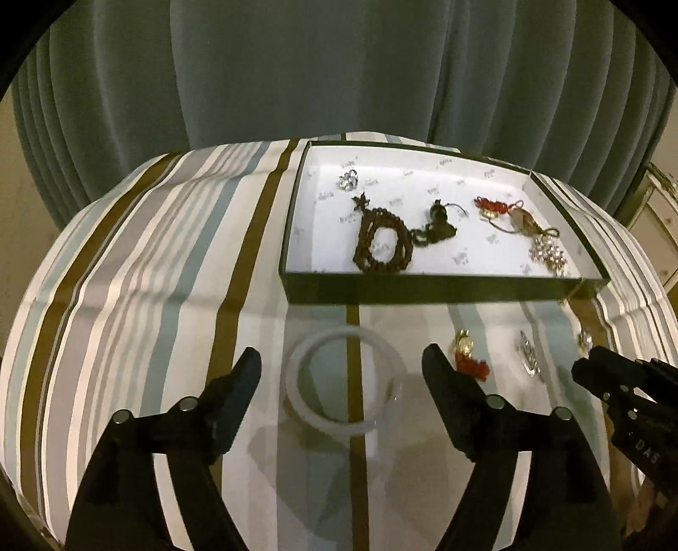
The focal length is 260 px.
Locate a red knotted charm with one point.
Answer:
(492,205)

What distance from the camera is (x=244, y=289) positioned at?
0.185 metres

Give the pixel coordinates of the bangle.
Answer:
(344, 383)

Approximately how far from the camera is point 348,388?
14.5 centimetres

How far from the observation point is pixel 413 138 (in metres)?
0.598

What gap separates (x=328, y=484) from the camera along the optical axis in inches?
4.29

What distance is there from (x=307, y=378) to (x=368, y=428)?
0.047m

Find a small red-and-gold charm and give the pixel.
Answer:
[468,356]

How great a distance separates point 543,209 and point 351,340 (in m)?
0.328

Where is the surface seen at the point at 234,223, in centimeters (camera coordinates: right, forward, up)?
(-10.5, 23.2, 5.8)

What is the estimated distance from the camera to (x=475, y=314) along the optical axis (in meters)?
0.178

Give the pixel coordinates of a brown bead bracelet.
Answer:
(383, 246)

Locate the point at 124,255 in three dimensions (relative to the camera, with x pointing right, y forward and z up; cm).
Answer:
(-23.1, 20.1, 2.9)

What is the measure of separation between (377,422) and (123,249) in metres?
0.292

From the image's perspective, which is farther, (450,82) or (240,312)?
(450,82)

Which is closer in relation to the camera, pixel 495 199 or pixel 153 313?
pixel 153 313

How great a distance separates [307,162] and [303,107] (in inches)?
15.54

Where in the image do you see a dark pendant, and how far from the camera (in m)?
(438,222), 0.223 m

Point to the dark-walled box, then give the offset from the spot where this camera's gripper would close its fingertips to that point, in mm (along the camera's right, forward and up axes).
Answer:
(440,288), offset (66, 35, 31)

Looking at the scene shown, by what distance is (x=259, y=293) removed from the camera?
0.601 ft

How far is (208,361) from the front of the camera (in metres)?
0.149

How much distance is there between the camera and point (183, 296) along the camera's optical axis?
17.6 cm

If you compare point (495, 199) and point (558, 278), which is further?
point (495, 199)
